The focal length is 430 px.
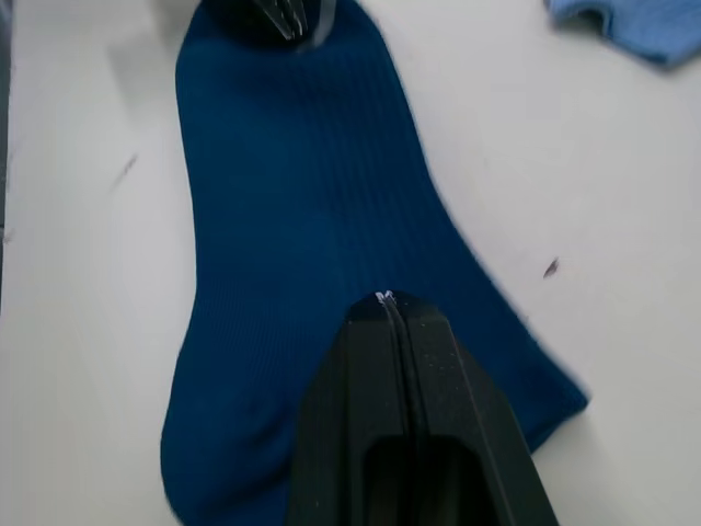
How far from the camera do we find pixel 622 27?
7.16 inches

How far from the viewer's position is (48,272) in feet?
0.447

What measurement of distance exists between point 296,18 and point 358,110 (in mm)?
40

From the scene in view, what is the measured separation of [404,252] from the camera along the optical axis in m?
0.119

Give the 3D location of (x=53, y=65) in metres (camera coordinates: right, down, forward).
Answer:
(-0.135, -0.091, 0.192)

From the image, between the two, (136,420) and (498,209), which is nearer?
(136,420)

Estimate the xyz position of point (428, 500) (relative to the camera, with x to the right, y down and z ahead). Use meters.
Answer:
(0.011, 0.034, 0.061)

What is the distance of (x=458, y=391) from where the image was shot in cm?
6.2

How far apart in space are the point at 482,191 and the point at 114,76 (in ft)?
0.540

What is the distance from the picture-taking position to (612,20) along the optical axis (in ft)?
0.603

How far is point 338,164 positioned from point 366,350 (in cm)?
7.8

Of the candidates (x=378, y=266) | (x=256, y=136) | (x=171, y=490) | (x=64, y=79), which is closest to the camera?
(x=171, y=490)

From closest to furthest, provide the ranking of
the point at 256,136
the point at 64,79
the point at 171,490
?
the point at 171,490 → the point at 256,136 → the point at 64,79

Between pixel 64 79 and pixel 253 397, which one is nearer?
pixel 253 397

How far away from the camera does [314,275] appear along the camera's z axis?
115 millimetres

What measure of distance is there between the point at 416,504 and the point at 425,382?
0.058ft

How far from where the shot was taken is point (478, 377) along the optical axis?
66mm

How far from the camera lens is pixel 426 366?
0.065 metres

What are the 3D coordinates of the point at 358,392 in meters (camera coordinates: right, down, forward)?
(0.001, 0.018, 0.061)

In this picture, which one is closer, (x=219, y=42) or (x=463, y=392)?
(x=463, y=392)

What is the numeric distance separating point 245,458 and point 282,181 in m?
0.078

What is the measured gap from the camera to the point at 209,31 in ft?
0.533

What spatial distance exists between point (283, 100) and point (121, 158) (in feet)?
0.220
